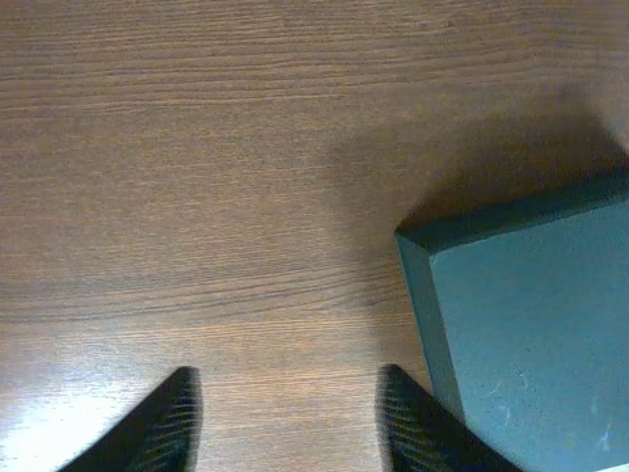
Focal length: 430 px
**Where along the depth axis is the spot at (547, 283), counting from the camera?**
27.5cm.

**Check whether the distance from the camera to the spot at (554, 422) exceeds 16cm.**
Yes.

**Looking at this photo, what's the depth of the spot at (253, 387)?**
36.1cm.

**What depth would a depth sensor at the camera report for the spot at (119, 393)?**
35.5cm.

**Estimate how far from the lens the spot at (105, 384) is.**
35.3cm.

**What's the depth of the spot at (617, 186) in this frame?**
29.9cm.

**Tell me how far it is between the spot at (388, 57) and the spot at (547, 283).**
19.6cm.

**How far off is the spot at (388, 57) from whoever took this picture?**
32.5cm.

